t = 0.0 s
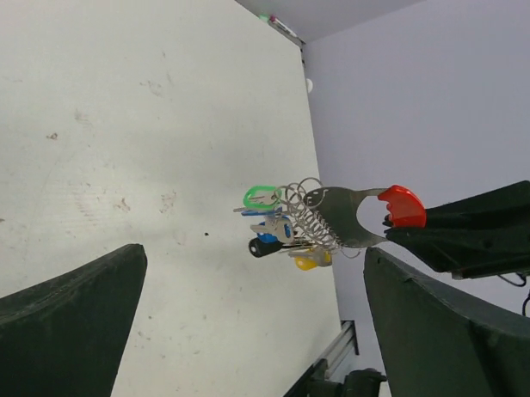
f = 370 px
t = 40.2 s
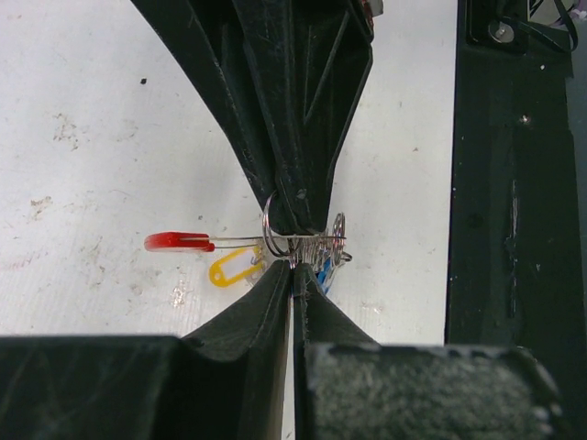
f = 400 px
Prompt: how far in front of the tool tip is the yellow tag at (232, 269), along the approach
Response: 9.6 centimetres

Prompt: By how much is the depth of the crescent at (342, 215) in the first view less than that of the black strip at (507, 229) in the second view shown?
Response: 7.4 centimetres

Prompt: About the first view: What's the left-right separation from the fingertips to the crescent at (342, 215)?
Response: Right 6.6 centimetres

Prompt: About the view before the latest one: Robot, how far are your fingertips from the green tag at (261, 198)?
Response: 17.8 centimetres

